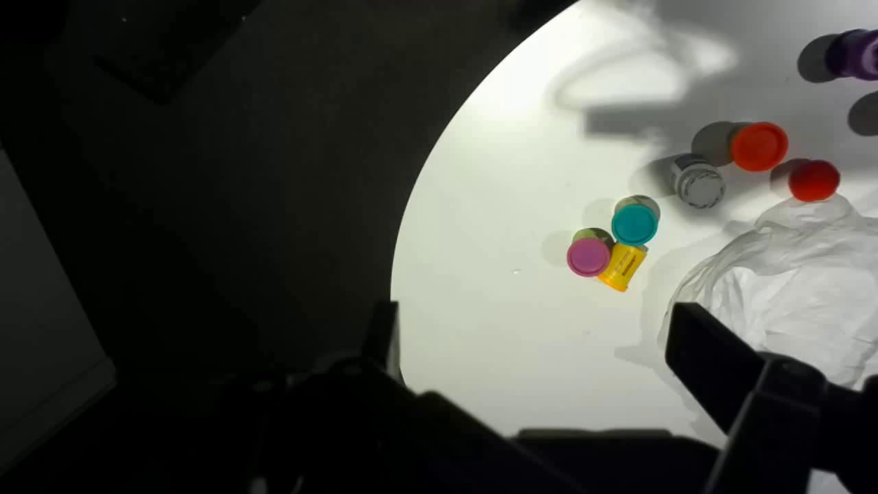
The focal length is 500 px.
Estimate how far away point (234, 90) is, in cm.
157.7
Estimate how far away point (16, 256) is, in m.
1.887
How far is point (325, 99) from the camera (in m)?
1.516
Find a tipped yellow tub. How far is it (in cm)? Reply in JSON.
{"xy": [623, 268], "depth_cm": 62.2}
